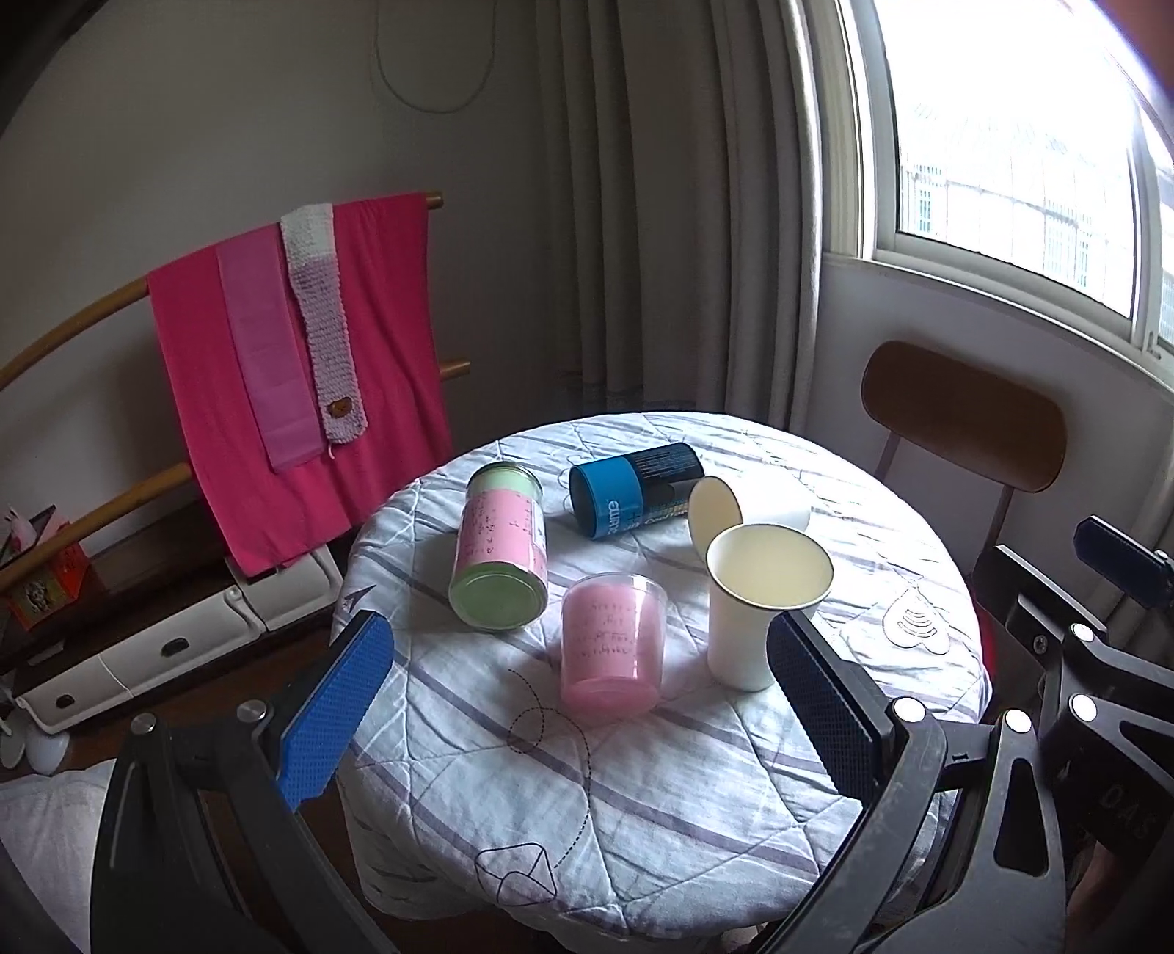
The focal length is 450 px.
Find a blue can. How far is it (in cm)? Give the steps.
Position in the image: (632, 489)
Endpoints: (571, 506), (704, 473)
Size in the image = √((704 - 571)² + (506 - 473)²) = 137 px
Real size ≈ 12.0 cm
Depth = focal length × real size / size in the image = 450 × 12.0 / 137 = 39.4 cm
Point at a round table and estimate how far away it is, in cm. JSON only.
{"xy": [661, 778], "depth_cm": 20.5}
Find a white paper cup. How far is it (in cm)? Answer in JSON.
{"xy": [756, 610], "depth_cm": 20.1}
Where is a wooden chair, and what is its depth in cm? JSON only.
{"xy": [962, 434], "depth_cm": 60.0}
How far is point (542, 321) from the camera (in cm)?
151.3
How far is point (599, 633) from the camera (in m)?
0.235
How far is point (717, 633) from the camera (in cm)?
23.8
